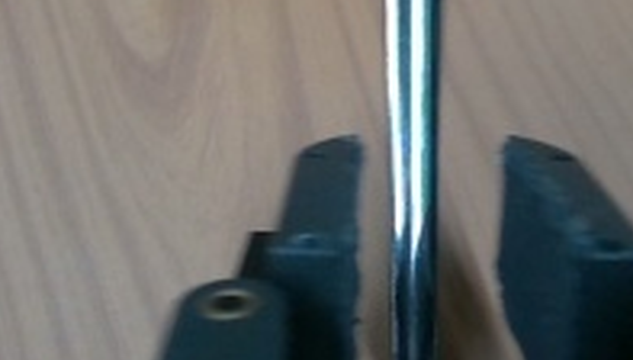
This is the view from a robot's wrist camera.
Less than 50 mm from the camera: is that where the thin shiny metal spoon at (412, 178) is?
No
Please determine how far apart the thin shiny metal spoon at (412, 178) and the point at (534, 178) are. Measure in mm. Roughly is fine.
21
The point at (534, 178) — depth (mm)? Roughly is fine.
85
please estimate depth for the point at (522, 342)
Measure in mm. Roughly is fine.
87
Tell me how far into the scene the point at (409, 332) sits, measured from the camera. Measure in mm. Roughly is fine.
96
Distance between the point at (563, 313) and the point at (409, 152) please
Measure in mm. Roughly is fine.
39
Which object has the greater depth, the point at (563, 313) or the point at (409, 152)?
point at (409, 152)
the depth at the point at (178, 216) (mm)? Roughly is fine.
130
